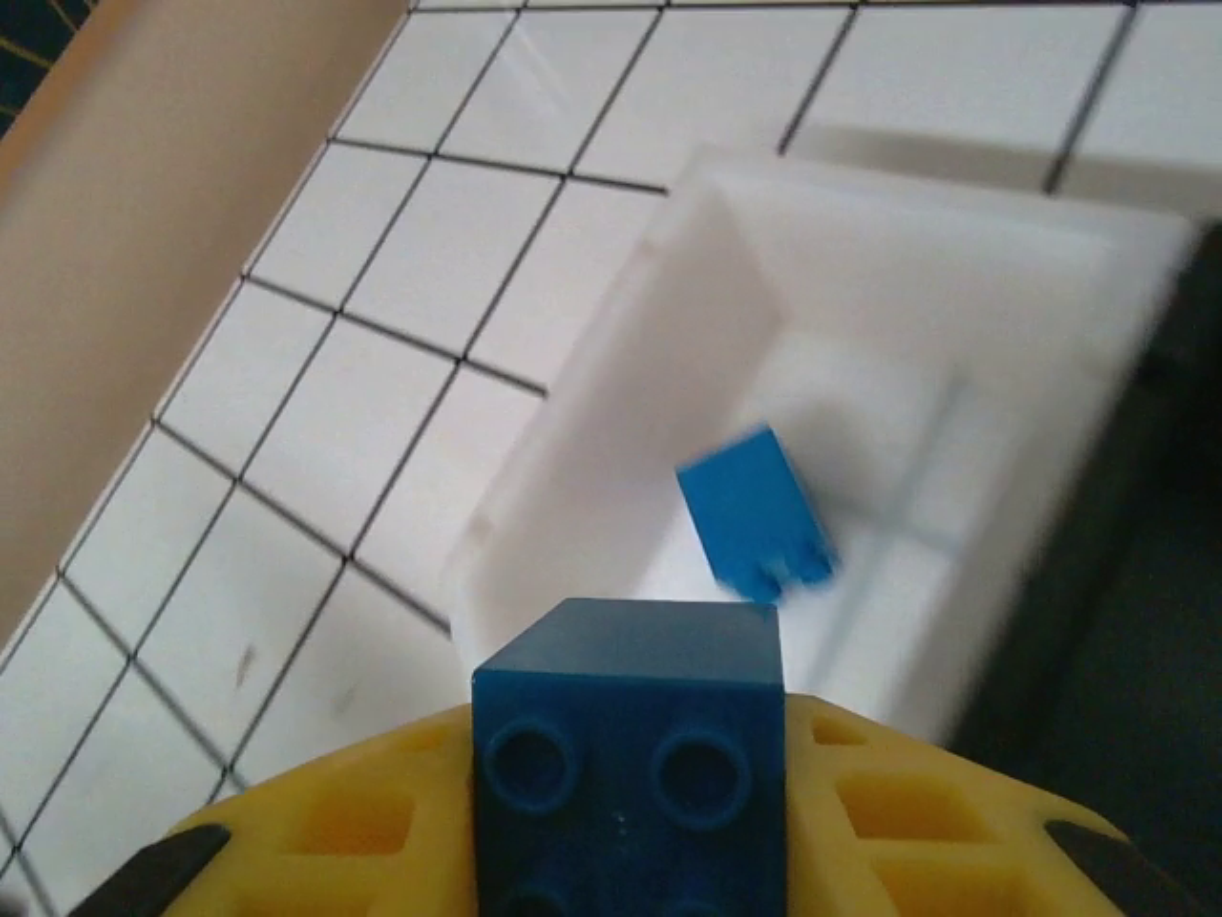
Operator: To be placed on the dark blue lego at column 631, row 734, does the lighter blue lego at column 755, row 512 have to go down or up in the frame?
Robot: Down.
Operator: Does sliding the lighter blue lego at column 755, row 512 across to the dark blue lego at column 631, row 734 bring it closer to the camera or take it farther from the camera?
Robot: Closer.
Operator: width of the lighter blue lego at column 755, row 512 less than 0.018 m? True or false?
Robot: False.
